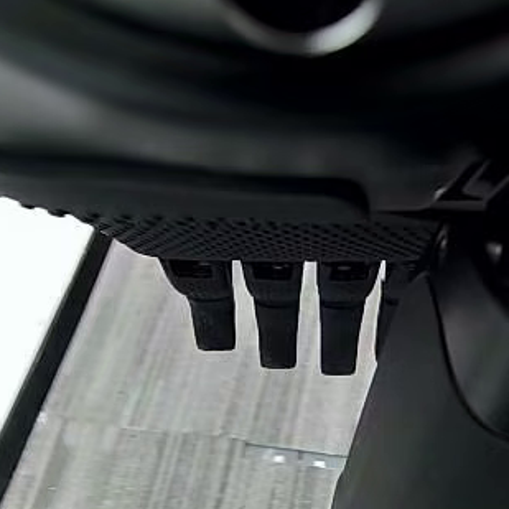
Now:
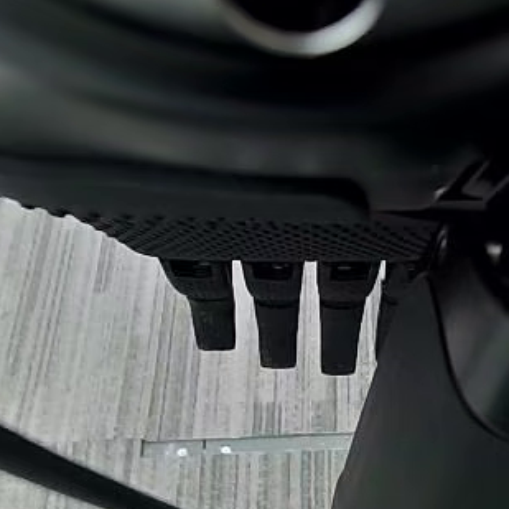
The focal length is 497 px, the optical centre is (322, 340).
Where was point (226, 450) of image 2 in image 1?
[320, 465]
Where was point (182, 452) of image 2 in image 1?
[280, 459]
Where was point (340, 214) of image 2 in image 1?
on the gripper
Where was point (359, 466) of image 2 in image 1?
on the gripper
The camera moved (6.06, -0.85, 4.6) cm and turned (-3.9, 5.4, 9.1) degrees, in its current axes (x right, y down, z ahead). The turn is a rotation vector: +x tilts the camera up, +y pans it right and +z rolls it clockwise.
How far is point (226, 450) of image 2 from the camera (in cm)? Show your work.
Match in image 1: (320, 465)
Lens distortion: small
Corrected for the turn = (320, 465) rotated by (3.9, -5.4, -9.1) degrees = (291, 432)
Shift in x = 291 - 226 = 65 px
Pixels from centre = 291 - 322 = -31 px
Depth = (focal length * move right - pixels from centre * move ahead) / shift = (497 * 6.06 - (-31) * 4.6) / 65 = (3011.82 - (-142.6)) / 65 = 3154.42 / 65 = 48.5 cm
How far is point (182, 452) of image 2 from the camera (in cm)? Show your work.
Match in image 1: (280, 459)
Lens distortion: small
Corrected for the turn = (280, 459) rotated by (3.9, -5.4, -9.1) degrees = (250, 434)
Shift in x = 250 - 182 = 68 px
Pixels from centre = 250 - 322 = -72 px
Depth = (focal length * move right - pixels from centre * move ahead) / shift = (497 * 6.06 - (-72) * 4.6) / 68 = (3011.82 - (-331.2)) / 68 = 3343.02 / 68 = 49.2 cm
